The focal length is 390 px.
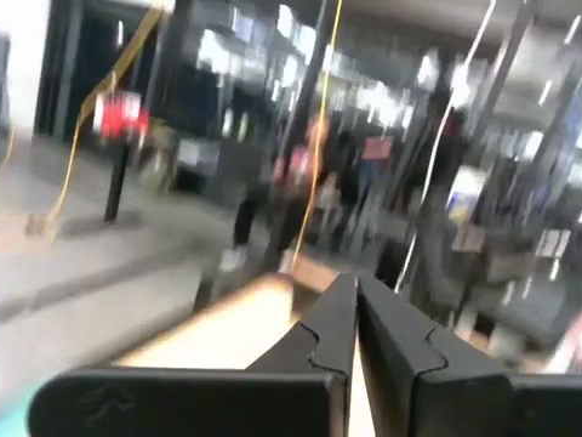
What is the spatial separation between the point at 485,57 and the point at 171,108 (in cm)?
297.2

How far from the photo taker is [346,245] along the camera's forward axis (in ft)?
12.357

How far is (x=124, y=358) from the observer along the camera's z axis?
1.797 feet

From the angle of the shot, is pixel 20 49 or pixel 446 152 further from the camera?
pixel 20 49

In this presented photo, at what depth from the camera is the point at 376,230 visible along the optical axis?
130.0 cm

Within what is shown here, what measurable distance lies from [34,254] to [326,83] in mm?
2636

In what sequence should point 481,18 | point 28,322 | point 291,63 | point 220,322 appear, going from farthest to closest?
point 291,63 > point 481,18 > point 28,322 > point 220,322

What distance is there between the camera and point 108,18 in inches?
164.82

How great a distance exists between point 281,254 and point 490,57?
2369 millimetres

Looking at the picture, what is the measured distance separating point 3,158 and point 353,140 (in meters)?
3.387

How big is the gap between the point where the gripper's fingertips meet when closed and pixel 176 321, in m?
0.618

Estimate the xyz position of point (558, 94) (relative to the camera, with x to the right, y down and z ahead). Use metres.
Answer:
(2.203, -1.024, 3.071)

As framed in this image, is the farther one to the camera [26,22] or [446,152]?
[26,22]

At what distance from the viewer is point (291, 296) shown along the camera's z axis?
0.900m

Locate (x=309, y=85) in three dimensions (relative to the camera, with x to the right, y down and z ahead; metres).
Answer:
(0.181, -1.228, 3.634)

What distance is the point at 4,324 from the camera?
181.5 centimetres

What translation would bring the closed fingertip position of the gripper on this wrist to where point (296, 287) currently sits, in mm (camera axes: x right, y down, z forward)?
(-2, 146, 842)

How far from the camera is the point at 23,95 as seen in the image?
426.0 cm

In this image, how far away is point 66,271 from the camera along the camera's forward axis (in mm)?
2385

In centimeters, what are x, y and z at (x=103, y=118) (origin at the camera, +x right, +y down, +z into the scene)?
(-122.6, -65.8, 265.8)

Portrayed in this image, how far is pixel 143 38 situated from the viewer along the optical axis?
12.741 ft

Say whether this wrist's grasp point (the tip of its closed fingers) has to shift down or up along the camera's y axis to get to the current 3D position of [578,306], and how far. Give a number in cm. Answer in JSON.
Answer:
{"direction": "down", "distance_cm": 27.1}

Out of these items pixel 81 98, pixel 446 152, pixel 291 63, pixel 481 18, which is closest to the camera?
pixel 446 152

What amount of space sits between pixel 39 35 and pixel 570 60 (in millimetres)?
5043

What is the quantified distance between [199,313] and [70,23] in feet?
15.472

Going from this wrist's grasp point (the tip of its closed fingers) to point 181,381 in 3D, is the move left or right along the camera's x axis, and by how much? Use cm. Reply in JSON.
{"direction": "left", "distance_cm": 2.7}

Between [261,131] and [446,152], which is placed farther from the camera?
[261,131]
